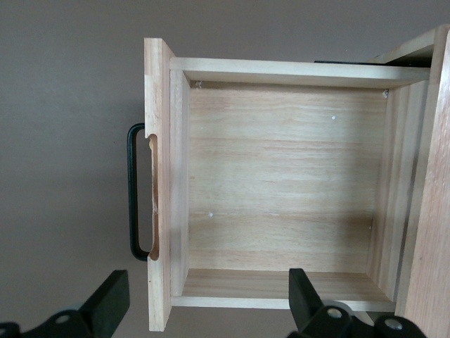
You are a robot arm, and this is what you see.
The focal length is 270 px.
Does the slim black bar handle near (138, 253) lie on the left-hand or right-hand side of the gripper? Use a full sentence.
To center on the slim black bar handle near (138, 253), the arm must translate left.
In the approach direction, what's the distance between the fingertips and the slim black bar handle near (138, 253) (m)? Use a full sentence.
Only counting the approach direction, the slim black bar handle near (138, 253) is forward of the fingertip plane by 0.161 meters.
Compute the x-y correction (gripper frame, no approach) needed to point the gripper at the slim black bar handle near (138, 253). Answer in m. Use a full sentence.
To line the gripper up with the slim black bar handle near (138, 253) in its own frame, it should move 0.096 meters to the left and 0.073 meters down.
